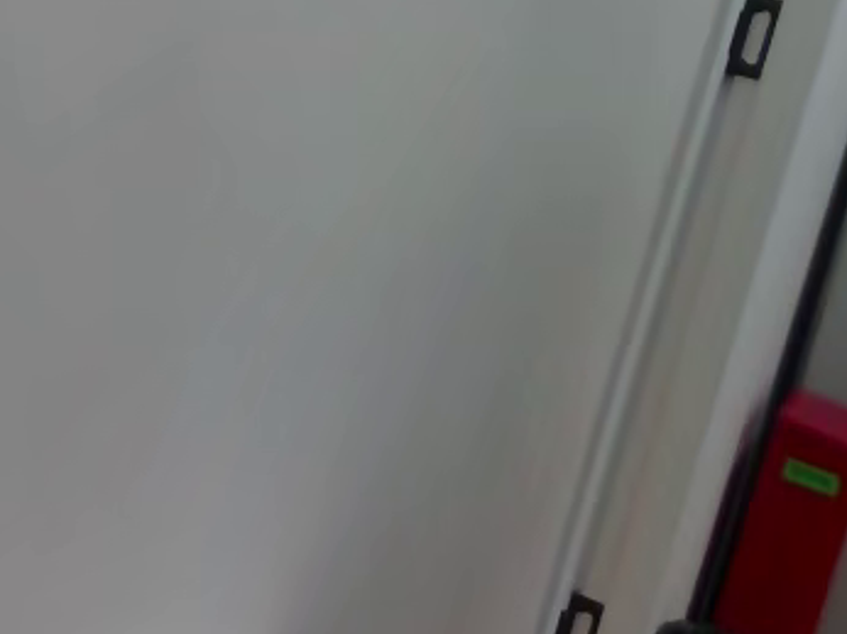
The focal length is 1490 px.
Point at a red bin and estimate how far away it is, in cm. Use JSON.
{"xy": [806, 556], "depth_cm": 244.3}
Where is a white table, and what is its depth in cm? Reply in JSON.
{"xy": [116, 126], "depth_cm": 49.3}
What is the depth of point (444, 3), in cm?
70.7
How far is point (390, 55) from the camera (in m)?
0.671
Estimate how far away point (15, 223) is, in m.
0.458
